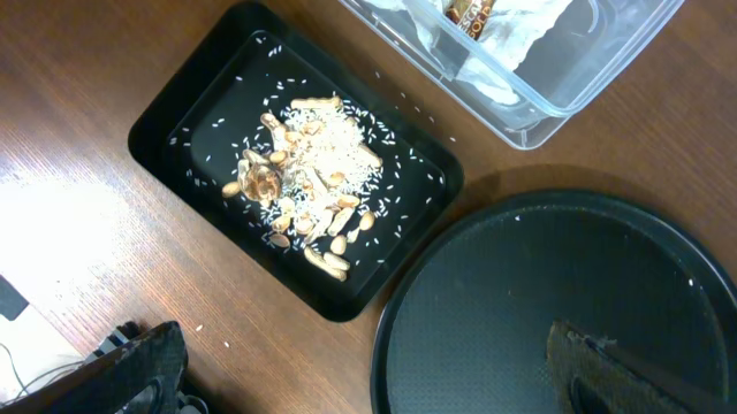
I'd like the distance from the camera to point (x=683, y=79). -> 375 mm.
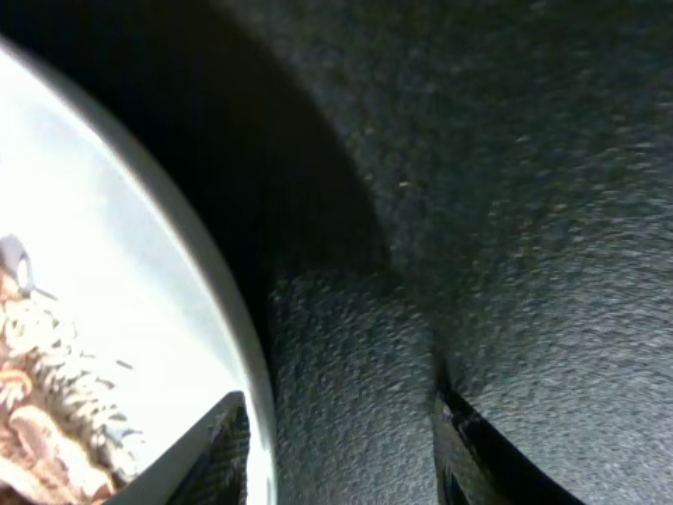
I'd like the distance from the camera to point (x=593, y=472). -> 92 mm.
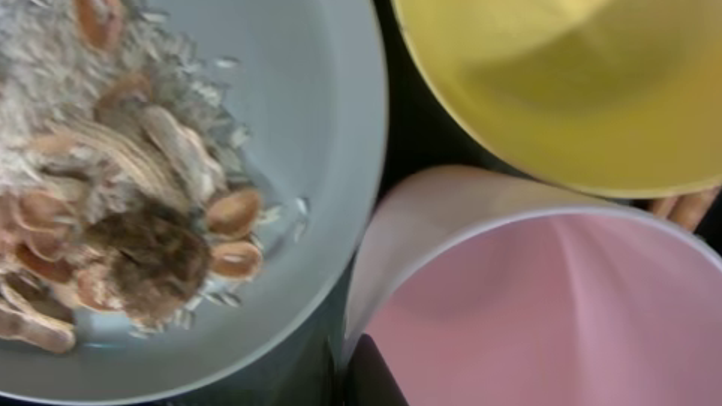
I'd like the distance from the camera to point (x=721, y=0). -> 143 mm.
